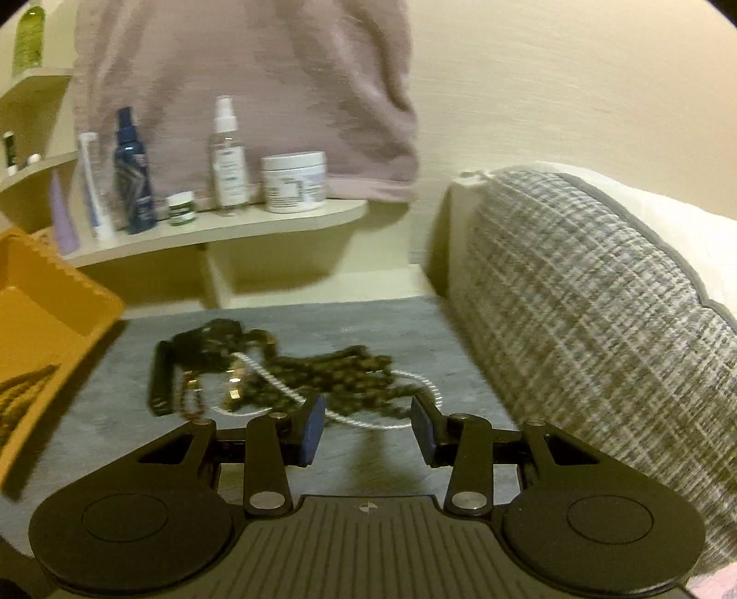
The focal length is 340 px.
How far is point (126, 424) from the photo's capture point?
206mm

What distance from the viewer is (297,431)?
0.290ft

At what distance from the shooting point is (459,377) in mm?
255

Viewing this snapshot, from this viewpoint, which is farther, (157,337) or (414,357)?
(157,337)

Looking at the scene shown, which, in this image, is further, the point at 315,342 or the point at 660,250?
the point at 315,342

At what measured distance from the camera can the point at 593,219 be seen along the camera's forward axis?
0.199m

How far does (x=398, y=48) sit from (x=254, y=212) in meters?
0.245

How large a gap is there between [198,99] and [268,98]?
84mm

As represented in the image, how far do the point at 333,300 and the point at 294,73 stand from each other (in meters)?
0.265

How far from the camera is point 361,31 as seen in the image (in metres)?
0.282

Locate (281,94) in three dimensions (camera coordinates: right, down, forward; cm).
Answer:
(-9.8, -24.3, 31.3)

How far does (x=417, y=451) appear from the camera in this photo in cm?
19.8

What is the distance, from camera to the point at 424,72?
1.159 feet

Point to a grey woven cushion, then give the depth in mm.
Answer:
(599, 300), 175 mm

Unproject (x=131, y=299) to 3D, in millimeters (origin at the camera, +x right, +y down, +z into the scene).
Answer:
(-344, -22, 405)

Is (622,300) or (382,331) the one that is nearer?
(622,300)

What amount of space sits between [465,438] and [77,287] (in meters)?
0.416

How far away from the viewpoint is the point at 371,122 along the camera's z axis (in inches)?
13.27
